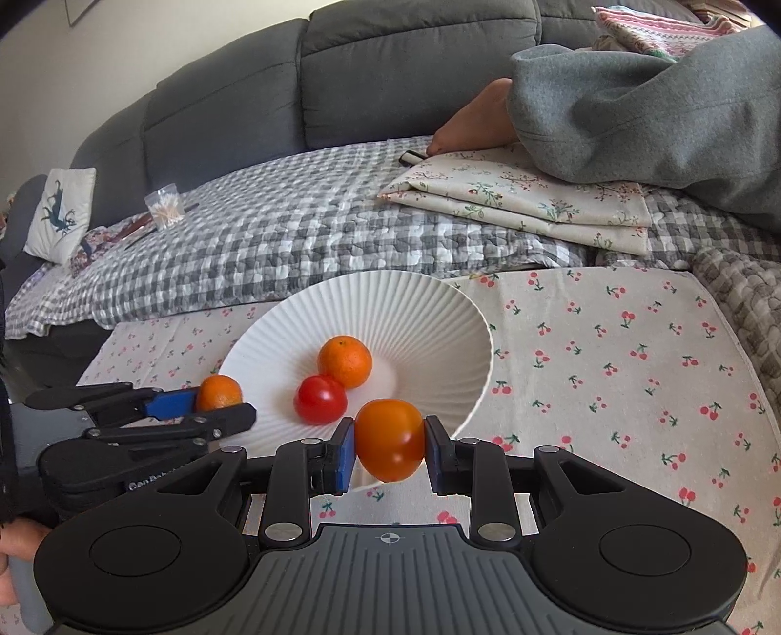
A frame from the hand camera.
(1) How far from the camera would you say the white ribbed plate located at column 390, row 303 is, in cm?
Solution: 31.5 centimeters
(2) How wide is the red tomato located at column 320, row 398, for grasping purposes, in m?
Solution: 0.039 meters
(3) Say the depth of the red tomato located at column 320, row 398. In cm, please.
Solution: 24.5 centimeters
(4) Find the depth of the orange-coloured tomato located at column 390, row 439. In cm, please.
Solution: 12.5 centimeters
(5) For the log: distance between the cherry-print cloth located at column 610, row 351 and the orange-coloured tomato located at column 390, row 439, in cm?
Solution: 21.2 centimeters
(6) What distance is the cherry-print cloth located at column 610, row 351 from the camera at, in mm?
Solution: 248 millimeters
